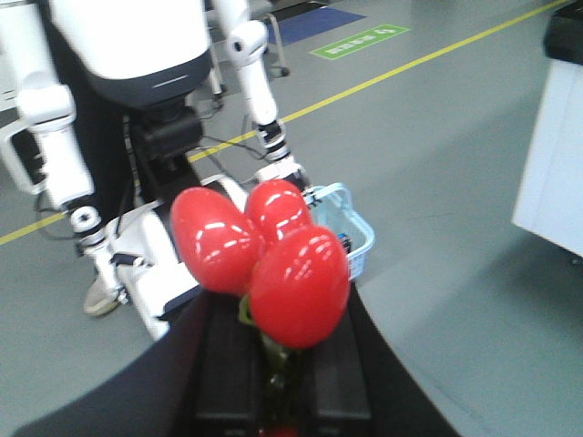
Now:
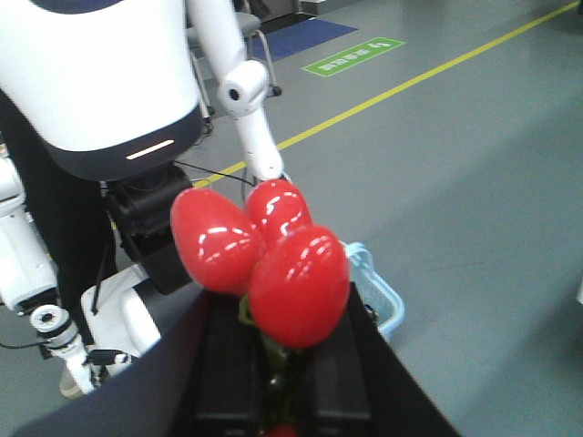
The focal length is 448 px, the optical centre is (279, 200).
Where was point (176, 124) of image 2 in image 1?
[191, 62]
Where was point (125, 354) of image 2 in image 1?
[143, 258]
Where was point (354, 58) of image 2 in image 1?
[360, 43]
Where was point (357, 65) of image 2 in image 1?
[362, 49]
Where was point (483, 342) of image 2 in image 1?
[445, 273]
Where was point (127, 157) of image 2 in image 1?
[152, 86]
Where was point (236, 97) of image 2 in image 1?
[239, 49]
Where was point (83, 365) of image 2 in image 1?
[109, 262]
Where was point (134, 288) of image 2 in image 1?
[153, 209]
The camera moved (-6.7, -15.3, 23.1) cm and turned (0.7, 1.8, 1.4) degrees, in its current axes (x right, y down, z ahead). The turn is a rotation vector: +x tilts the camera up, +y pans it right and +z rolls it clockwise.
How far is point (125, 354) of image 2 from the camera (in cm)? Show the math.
In image 1: (143, 258)
Lens distortion: small
With the camera's turn undone = (143, 258) rotated by (-0.7, -1.8, -1.4) degrees = (129, 268)
Parallax in y = 268 − 354 = -86 px
Pixels from centre = 268 − 200 = 68 px
Depth = (focal length × move down − pixels from centre × move ahead) ÷ parallax = (448 × (-15.3) − 68 × 23.1) ÷ (-86) = (-6854.4 − 1570.8) ÷ (-86) = -8425.2 ÷ (-86) = 98.0 cm
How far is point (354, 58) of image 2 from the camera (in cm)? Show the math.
In image 1: (360, 43)
Lens distortion: small
With the camera's turn undone = (360, 43) rotated by (-0.7, -1.8, -1.4) degrees = (341, 48)
Parallax in x = 341 − 354 = -13 px
Pixels from centre = 341 − 279 = 62 px
Depth = (focal length × move right − pixels from centre × move ahead) ÷ parallax = (448 × (-6.7) − 62 × 23.1) ÷ (-13) = (-3001.6 − 1432.2) ÷ (-13) = -4433.8 ÷ (-13) = 341.1 cm
